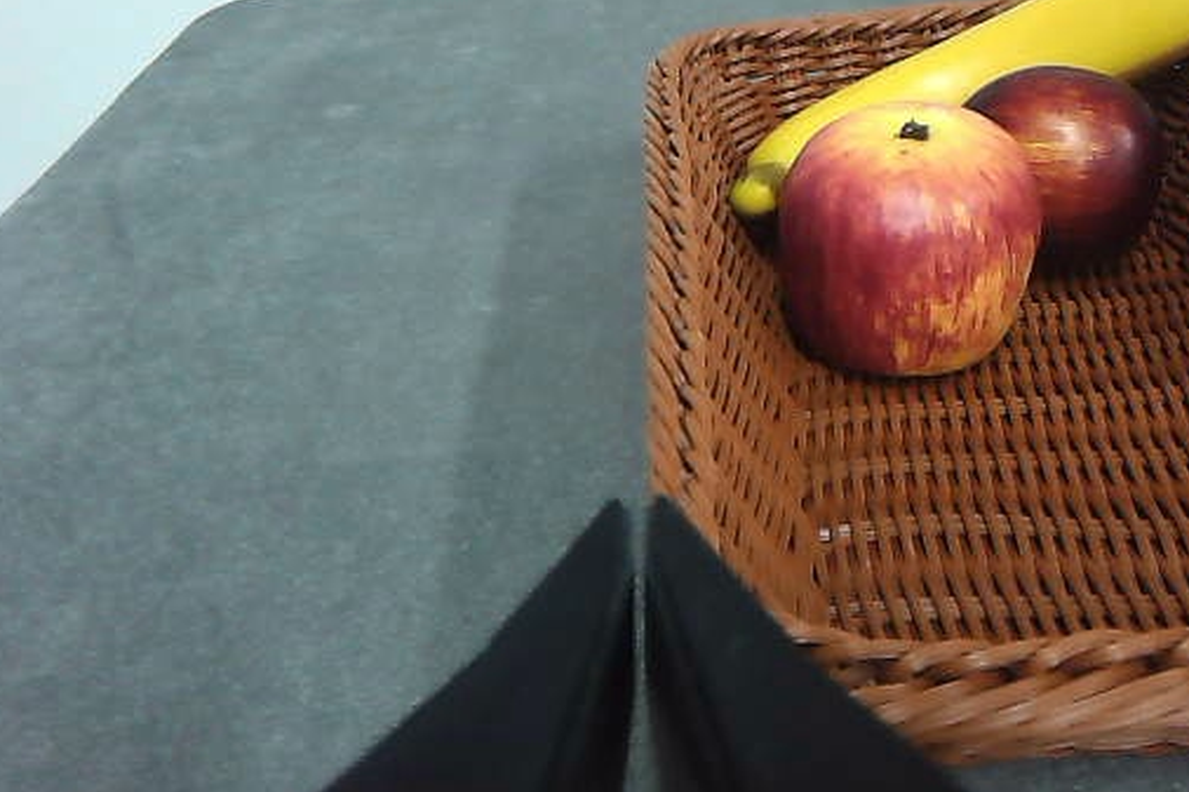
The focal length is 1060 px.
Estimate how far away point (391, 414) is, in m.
0.325
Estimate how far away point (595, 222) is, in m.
0.410
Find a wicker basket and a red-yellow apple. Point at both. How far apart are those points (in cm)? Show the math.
Wicker basket: at (1096, 541), depth ≈ 24.9 cm
Red-yellow apple: at (908, 200), depth ≈ 26.5 cm
Offset across the image ≈ 9.0 cm
Depth offset = 26.5 - 24.9 = 1.6 cm
Distance = √(offset across the image² + depth offset²) = √(9.0² + 1.6²) = 9.1 cm
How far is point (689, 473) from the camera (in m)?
0.208
